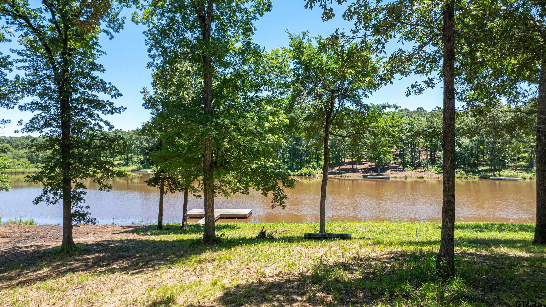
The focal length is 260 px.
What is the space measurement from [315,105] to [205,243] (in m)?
7.75

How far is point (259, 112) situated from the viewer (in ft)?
36.4

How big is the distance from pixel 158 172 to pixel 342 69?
41.1 feet

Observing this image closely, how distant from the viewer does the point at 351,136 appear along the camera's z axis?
12.8 metres

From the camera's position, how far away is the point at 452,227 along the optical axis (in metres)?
5.23

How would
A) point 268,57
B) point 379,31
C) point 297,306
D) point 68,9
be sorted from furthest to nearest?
1. point 268,57
2. point 68,9
3. point 379,31
4. point 297,306

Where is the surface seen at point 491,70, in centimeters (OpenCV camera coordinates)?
(714, -270, 835)

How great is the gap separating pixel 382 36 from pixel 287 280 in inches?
256

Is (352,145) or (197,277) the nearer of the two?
(197,277)

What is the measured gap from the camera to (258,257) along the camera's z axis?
7.60 m

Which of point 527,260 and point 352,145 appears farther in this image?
point 352,145

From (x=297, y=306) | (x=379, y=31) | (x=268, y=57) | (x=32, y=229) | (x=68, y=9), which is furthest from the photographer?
(x=32, y=229)

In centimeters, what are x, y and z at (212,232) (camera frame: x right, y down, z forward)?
(-248, 327, 1055)

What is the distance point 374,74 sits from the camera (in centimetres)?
970

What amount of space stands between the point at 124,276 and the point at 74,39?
339 inches

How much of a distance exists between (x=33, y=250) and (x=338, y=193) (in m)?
29.8

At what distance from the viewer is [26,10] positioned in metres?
8.66

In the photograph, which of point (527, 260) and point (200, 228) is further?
point (200, 228)

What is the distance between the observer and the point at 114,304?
16.5 feet

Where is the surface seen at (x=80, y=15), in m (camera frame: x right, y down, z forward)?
(-6.72, -4.82, 8.90)

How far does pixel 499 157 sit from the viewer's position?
54.1 meters

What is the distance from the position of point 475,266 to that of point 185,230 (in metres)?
14.0

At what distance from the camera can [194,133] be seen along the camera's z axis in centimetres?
809
